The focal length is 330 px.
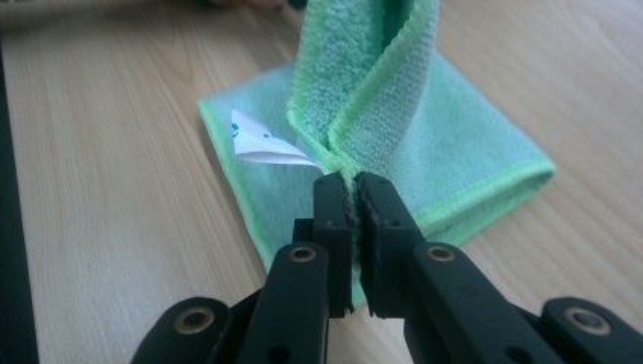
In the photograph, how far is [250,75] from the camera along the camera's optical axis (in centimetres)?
19.7

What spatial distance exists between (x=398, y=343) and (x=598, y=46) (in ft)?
0.69

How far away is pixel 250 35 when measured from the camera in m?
0.22

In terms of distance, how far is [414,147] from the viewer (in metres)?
0.15

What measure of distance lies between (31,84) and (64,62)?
0.02 metres

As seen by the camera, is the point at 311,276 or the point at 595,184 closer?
the point at 311,276

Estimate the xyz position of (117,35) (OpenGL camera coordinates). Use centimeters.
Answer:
(-13.9, 10.1, -22.4)

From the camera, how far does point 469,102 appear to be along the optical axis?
0.17 metres

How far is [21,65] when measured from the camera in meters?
0.21

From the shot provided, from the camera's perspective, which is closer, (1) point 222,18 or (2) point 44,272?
(2) point 44,272

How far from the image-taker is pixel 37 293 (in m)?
0.14

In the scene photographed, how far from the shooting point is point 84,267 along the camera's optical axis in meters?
0.14

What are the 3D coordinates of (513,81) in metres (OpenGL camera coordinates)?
(0.109, 0.057, -0.184)

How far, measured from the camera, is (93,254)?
5.74 inches

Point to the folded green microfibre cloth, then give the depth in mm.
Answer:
(395, 114), 115 mm

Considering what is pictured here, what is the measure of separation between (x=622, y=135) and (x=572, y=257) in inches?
3.01

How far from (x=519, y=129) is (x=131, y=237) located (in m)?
0.19
